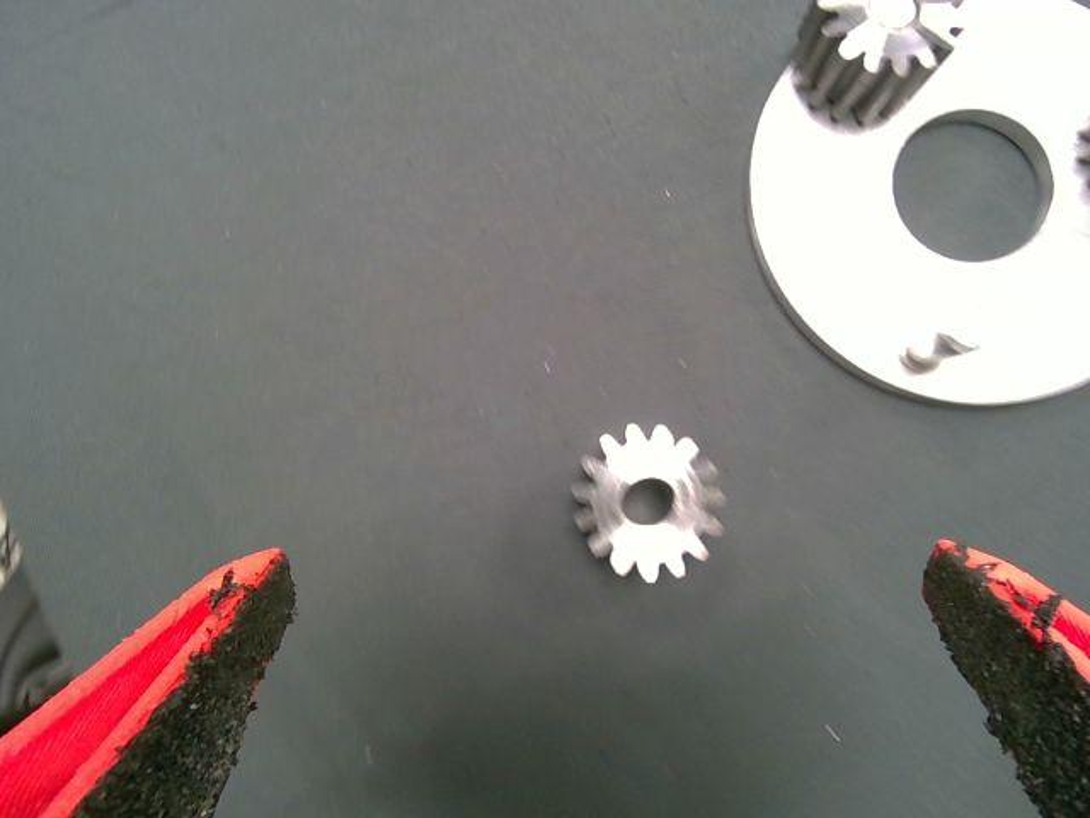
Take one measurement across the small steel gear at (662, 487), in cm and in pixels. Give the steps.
Physical span ≈ 4.1 cm
Endpoints: (608, 556), (696, 445)
Span in the image = √((696 − 608)² + (556 − 445)²) = 142 px
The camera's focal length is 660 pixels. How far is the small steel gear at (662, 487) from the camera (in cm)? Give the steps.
Depth = focal length × physical span ÷ span in the image = 660 × 4.1 ÷ 142 = 19.1 cm
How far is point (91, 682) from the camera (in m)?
0.07
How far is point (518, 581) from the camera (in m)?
0.20
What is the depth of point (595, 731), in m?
0.20
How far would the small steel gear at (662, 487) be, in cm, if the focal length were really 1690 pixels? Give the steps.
Depth = focal length × physical span ÷ span in the image = 1690 × 4.1 ÷ 142 = 48.8 cm
